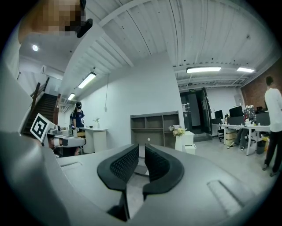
i need the depth for the spot at pixel (x=141, y=84)
Answer in a sentence.
The spot at pixel (x=141, y=84) sits about 1.41 meters away.

i need the depth for the desk at (x=153, y=130)
Answer in a sentence.
The desk at (x=153, y=130) sits about 1.18 meters away.

i need the depth for the spot at pixel (x=128, y=120)
Answer in a sentence.
The spot at pixel (x=128, y=120) sits about 1.42 meters away.

i need the depth for the spot at pixel (x=125, y=102)
Answer in a sentence.
The spot at pixel (x=125, y=102) sits about 1.53 meters away.

i need the depth for the spot at pixel (x=100, y=146)
Answer in a sentence.
The spot at pixel (x=100, y=146) sits about 1.25 meters away.

